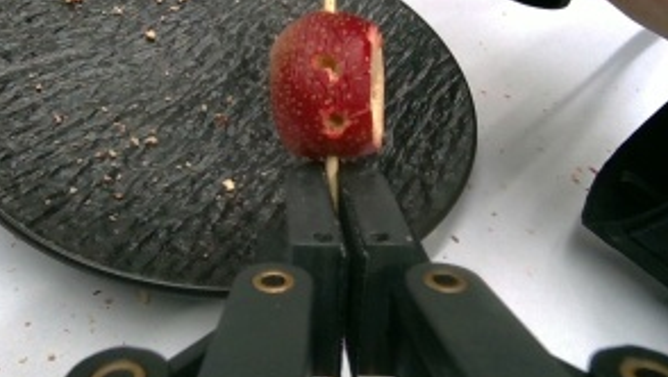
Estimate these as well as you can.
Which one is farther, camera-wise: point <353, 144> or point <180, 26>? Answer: point <180, 26>
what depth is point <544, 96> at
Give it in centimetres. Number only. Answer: 27.1
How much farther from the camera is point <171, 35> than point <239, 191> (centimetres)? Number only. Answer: 4.5
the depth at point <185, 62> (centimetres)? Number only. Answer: 20.8
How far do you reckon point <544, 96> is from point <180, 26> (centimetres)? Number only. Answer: 19.0
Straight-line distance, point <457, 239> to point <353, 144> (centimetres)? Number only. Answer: 11.4
